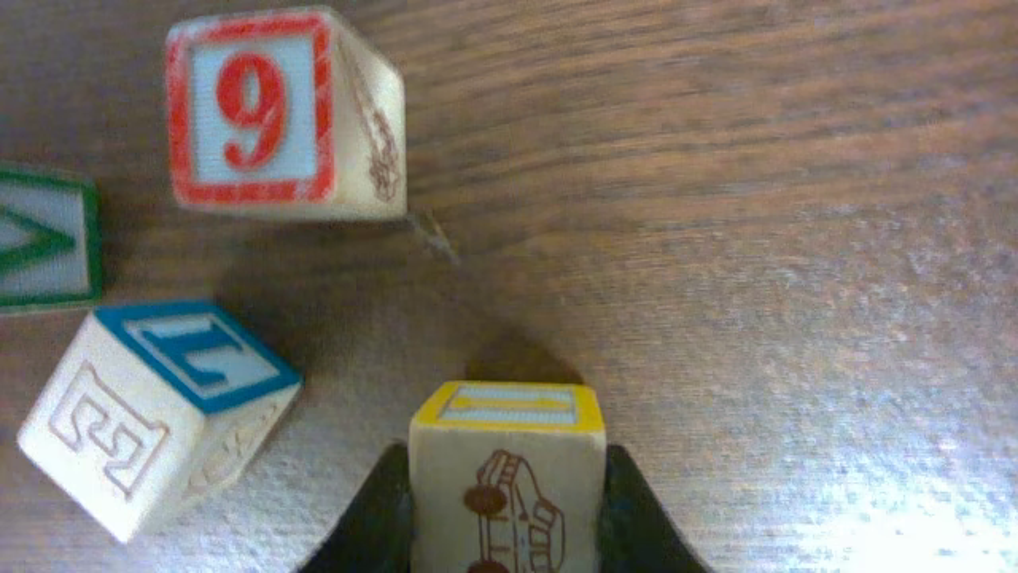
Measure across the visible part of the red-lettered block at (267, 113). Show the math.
True size ≈ 4.1 cm
Opposite edges: (169, 113), (403, 113)
Apparent size = 403 - 169 = 234 px
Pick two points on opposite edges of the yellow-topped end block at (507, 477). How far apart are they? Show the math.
True size ≈ 3.0 cm
Opposite edges: (411, 477), (603, 477)
Apparent size = 603 - 411 = 192 px
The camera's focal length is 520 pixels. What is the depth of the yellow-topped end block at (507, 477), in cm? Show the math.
Depth = focal length · true size / apparent size = 520 · 3.0 / 192 = 8.1 cm
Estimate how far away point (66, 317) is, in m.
0.129
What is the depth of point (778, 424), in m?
0.100
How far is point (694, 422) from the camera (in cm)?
10.3
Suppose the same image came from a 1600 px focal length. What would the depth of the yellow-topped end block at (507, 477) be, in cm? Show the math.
Depth = focal length · true size / apparent size = 1600 · 3.0 / 192 = 25.0 cm
